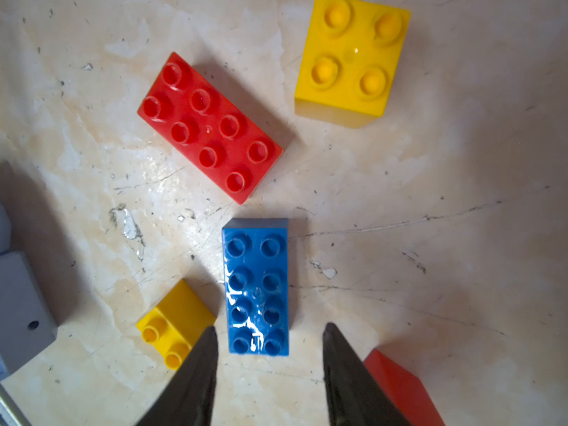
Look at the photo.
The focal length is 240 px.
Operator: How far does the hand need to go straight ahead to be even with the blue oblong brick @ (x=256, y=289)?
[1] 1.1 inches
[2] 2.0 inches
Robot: [1] 1.1 inches
